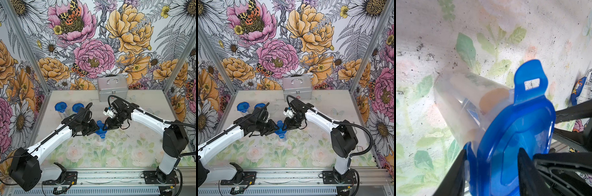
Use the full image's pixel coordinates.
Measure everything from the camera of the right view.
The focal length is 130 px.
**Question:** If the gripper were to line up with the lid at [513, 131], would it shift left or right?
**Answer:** Right, no doubt.

